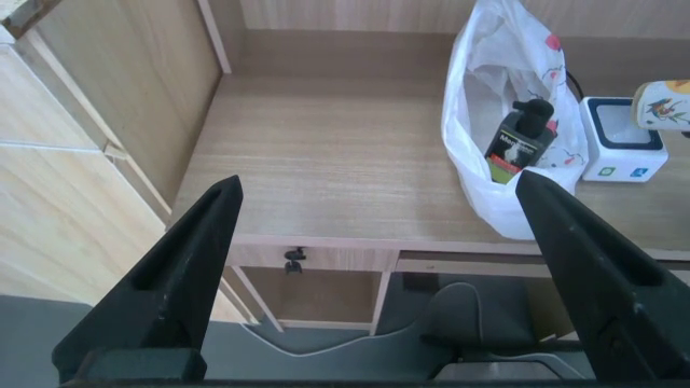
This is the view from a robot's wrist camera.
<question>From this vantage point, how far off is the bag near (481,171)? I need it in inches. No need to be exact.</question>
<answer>15 inches from the camera.</answer>
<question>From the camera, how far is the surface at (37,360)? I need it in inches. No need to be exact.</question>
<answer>Estimated at 42 inches.</answer>
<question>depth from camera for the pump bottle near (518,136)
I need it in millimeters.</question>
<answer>Its depth is about 431 millimeters.</answer>
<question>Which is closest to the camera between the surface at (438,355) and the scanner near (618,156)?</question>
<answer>It's the scanner near (618,156).</answer>
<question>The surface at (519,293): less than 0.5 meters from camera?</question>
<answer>No.</answer>
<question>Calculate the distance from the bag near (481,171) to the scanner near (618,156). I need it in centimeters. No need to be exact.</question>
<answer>I'd say 23 centimeters.</answer>
